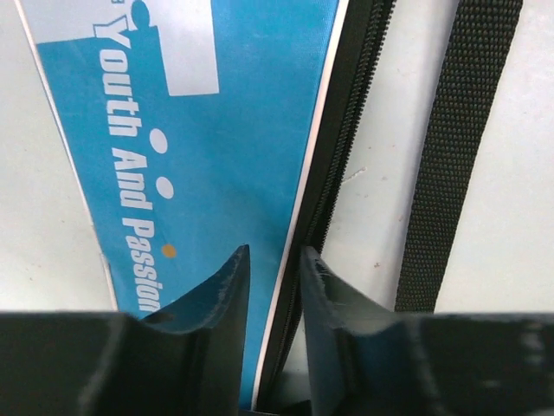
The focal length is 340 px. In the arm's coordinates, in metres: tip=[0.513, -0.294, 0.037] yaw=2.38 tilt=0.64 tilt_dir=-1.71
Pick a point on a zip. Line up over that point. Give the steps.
Zip: pixel (352, 107)
Going straight down, the gripper lands at: (281, 244)
Gap right in the picture ≈ 0.028 m
Gap up in the picture ≈ 0.060 m
Picture right, in the arm's axes = (cos(yaw), sin(yaw)) = (cos(2.38), sin(2.38)) = (-0.724, 0.690)
Picture up, in the arm's axes = (-sin(yaw), cos(yaw)) = (-0.690, -0.724)
Move = gap right × picture right + gap up × picture up = 0.028 × (-0.724, 0.690) + 0.060 × (-0.690, -0.724) = (-0.062, -0.024) m
Goal = tip + move = (0.513, -0.294) + (-0.062, -0.024) = (0.451, -0.318) m
Distance to move = √((-0.062)² + (-0.024)²) = 0.066 m
Already lined up (within 0.02 m)? 0.066 ≥ 0.02, so no
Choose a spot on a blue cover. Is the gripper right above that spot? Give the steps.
Blue cover: pixel (189, 166)
Going straight down, the gripper lands at: (281, 244)
Gap right in the picture ≈ -0.046 m
Gap up in the picture ≈ 0.032 m
Picture right, in the arm's axes = (cos(yaw), sin(yaw)) = (cos(2.38), sin(2.38)) = (-0.724, 0.690)
Picture up, in the arm's axes = (-sin(yaw), cos(yaw)) = (-0.690, -0.724)
Move = gap right × picture right + gap up × picture up = -0.046 × (-0.724, 0.690) + 0.032 × (-0.690, -0.724) = (0.011, -0.055) m
Goal = tip + move = (0.513, -0.294) + (0.011, -0.055) = (0.524, -0.349) m
Distance to move = √(0.011² + (-0.055)²) = 0.056 m
Lined up (within 0.02 m)? 0.056 ≥ 0.02, so no
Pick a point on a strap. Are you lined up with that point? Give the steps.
Strap: pixel (486, 23)
Going straight down, the gripper lands at: (281, 244)
Gap right in the picture ≈ 0.067 m
Gap up in the picture ≈ 0.086 m
Picture right, in the arm's axes = (cos(yaw), sin(yaw)) = (cos(2.38), sin(2.38)) = (-0.724, 0.690)
Picture up, in the arm's axes = (-sin(yaw), cos(yaw)) = (-0.690, -0.724)
Move = gap right × picture right + gap up × picture up = 0.067 × (-0.724, 0.690) + 0.086 × (-0.690, -0.724) = (-0.108, -0.016) m
Goal = tip + move = (0.513, -0.294) + (-0.108, -0.016) = (0.405, -0.310) m
Distance to move = √((-0.108)² + (-0.016)²) = 0.109 m
Lined up (within 0.02 m)? 0.109 ≥ 0.02, so no
